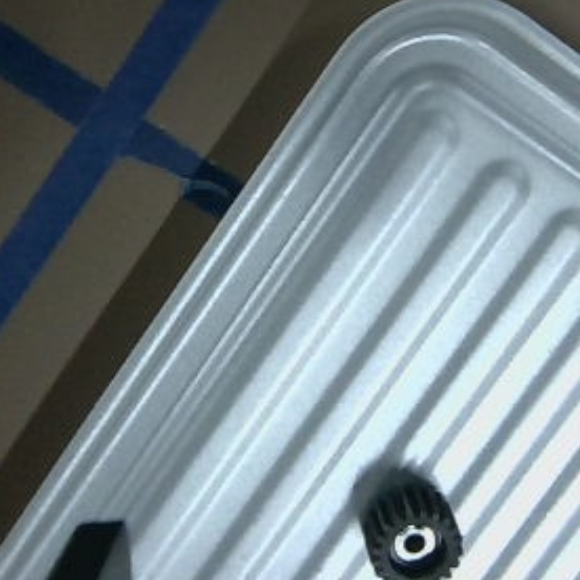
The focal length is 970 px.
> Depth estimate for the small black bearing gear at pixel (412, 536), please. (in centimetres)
approximately 22.4 centimeters
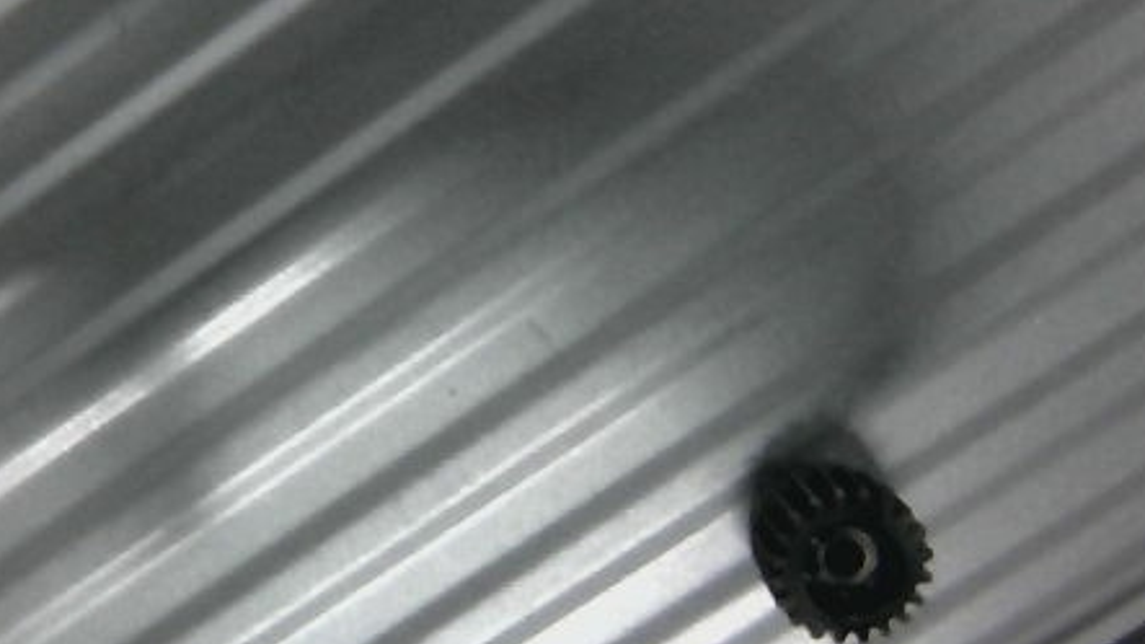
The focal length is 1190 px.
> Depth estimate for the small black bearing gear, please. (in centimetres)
approximately 15.7 centimeters
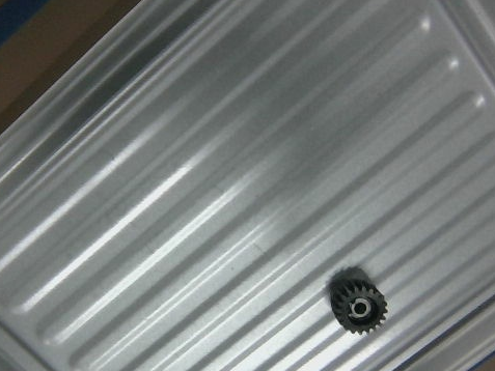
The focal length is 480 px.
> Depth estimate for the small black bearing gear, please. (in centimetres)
approximately 20.1 centimeters
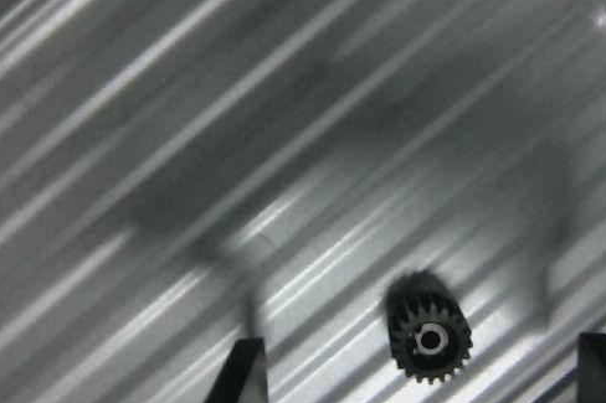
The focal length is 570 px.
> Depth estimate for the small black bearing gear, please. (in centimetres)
approximately 14.8 centimeters
